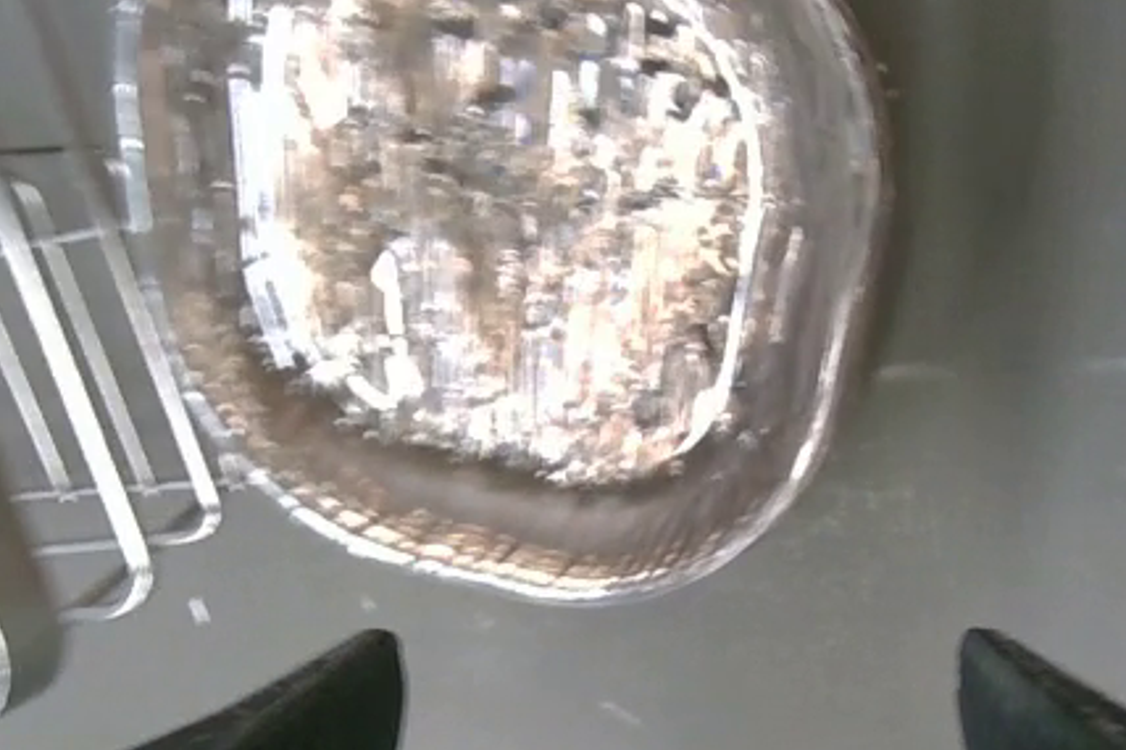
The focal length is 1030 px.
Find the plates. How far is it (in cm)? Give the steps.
Position in the image: (495, 214)
Opposite edges: (148, 236), (880, 236)
Size in pixels = 880 − 148 = 732 px
Physical size ≈ 14.9 cm
Distance from the camera = focal length × physical size ÷ size in pixels = 1030 × 14.9 ÷ 732 = 21.0 cm
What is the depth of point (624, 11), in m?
0.177
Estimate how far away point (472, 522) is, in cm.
22.6
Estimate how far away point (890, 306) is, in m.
0.216
